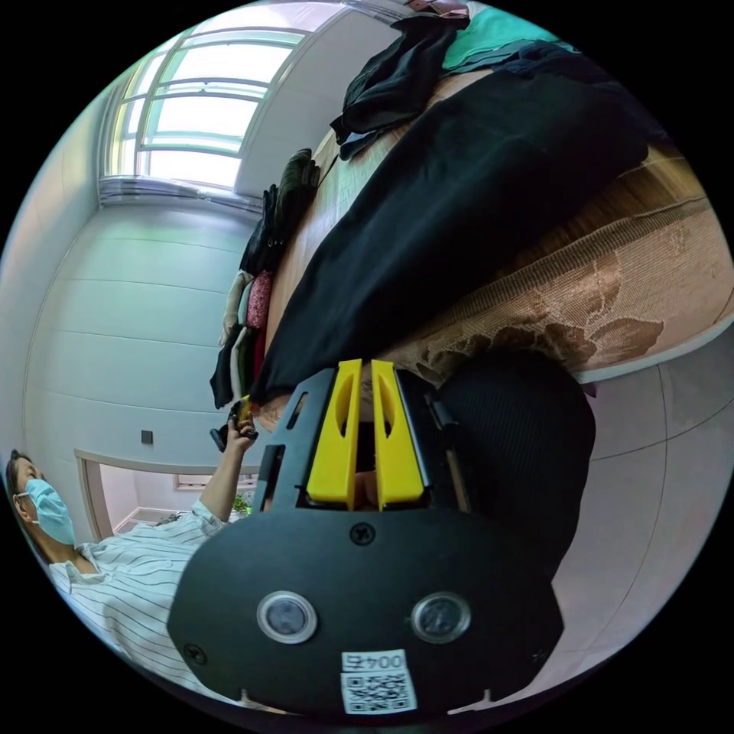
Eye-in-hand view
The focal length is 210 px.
Seen from the camera, of the point at (x=479, y=203) and the point at (x=200, y=416) the further one is the point at (x=200, y=416).
Seen from the camera, of the point at (x=498, y=348) and the point at (x=449, y=218) the further one is the point at (x=498, y=348).
Seen from the camera, of the point at (x=376, y=340) and the point at (x=241, y=391) the further one is the point at (x=241, y=391).
The point at (x=319, y=216) appears at a camera distance of 616 millimetres.
The distance from the point at (x=319, y=216) to the point at (x=241, y=391) is 925 millimetres.
The distance of the point at (x=479, y=203) from the point at (x=376, y=340) is about 171 millimetres.
